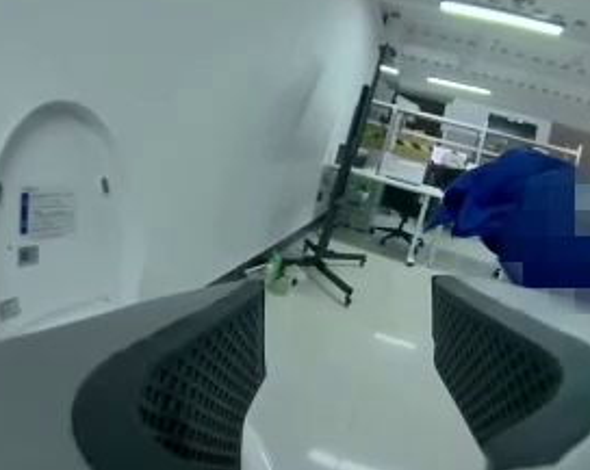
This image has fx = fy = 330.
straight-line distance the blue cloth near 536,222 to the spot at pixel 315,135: 2.66 meters
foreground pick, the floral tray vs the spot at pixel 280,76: not in the image
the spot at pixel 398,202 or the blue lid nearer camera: no blue lid in view
